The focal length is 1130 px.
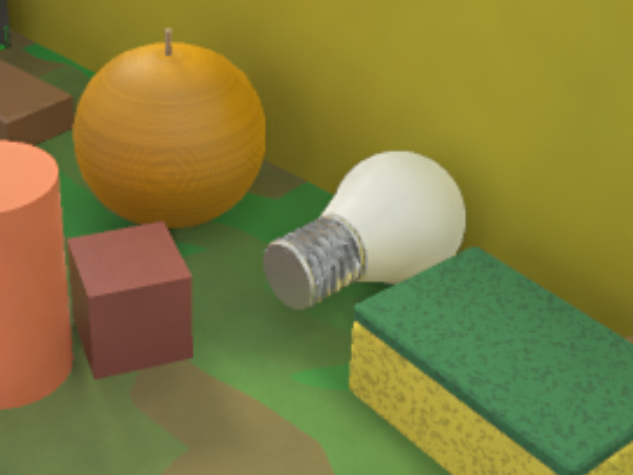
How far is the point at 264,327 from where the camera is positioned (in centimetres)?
40.2

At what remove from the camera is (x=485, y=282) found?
370 millimetres

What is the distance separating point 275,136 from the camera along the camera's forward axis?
1.594 ft

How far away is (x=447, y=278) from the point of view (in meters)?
0.37

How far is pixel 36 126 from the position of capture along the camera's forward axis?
493 millimetres

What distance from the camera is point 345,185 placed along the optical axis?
0.41 m

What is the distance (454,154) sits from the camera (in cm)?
42.1

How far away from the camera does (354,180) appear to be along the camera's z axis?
1.334 ft
